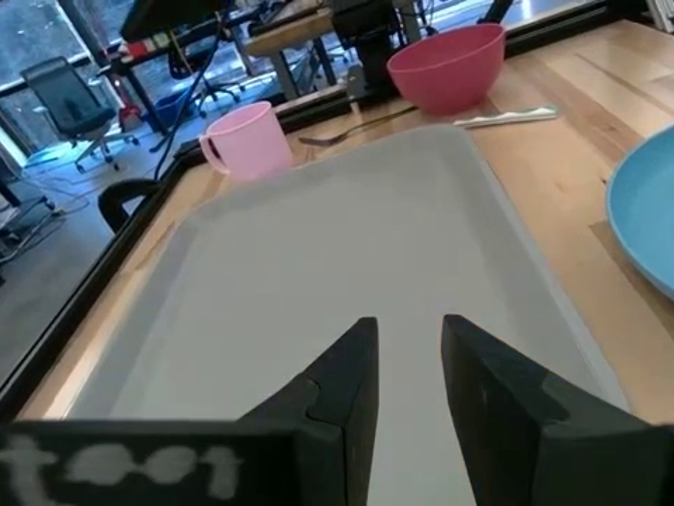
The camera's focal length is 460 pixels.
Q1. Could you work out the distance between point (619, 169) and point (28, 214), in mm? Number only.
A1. 4814

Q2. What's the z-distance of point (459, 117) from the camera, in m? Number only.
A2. 0.567

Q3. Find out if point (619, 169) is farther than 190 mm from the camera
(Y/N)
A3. Y

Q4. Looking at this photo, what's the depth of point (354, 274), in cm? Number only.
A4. 38.2

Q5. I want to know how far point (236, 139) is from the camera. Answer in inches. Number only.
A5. 22.2

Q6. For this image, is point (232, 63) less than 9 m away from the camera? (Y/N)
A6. Y

